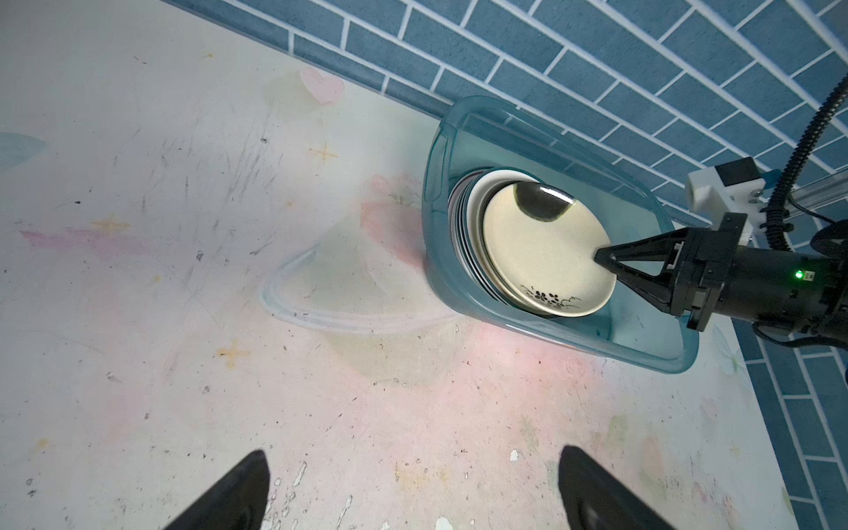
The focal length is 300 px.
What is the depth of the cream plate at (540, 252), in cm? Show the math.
Actual span ≈ 13.5 cm
Edge pixels: (482, 235), (600, 266)
Span in pixels = √((600 - 482)² + (266 - 235)²) = 122 px
Distance = focal length · actual span / span in pixels = 300 · 13.5 / 122 = 33.2 cm
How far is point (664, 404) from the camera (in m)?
0.428
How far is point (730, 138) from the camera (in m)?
0.459
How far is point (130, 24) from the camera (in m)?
0.297
